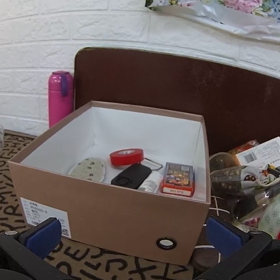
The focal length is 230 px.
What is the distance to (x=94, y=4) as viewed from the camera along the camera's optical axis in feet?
1.546

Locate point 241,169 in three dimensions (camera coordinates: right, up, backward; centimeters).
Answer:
(16.6, -4.5, -34.7)

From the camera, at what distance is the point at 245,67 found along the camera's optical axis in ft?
1.500

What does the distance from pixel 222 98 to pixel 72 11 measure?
40.8cm

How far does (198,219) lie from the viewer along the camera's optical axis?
0.237 metres

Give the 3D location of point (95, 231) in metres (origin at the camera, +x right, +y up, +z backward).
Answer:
(-0.059, -0.120, -0.283)

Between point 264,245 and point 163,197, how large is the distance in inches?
6.36

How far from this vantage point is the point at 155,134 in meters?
0.526

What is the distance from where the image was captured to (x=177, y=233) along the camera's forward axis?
0.831 feet

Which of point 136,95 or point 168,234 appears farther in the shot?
point 136,95

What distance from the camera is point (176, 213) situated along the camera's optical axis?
24.1 centimetres

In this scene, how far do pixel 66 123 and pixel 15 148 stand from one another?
21.8 cm

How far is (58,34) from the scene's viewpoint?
20.32 inches

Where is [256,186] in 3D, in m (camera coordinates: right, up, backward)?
(0.184, -0.069, -0.327)

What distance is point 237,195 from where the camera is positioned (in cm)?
35.6

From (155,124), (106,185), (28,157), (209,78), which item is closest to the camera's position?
(106,185)

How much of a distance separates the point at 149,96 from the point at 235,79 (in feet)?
0.635

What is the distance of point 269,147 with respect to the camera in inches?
16.39

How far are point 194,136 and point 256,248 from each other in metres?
0.437

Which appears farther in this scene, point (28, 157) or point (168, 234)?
point (28, 157)

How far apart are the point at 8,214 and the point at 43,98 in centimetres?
36.2

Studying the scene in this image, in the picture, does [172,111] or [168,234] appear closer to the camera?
[168,234]

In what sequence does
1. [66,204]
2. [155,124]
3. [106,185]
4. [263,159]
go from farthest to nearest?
[155,124], [263,159], [66,204], [106,185]
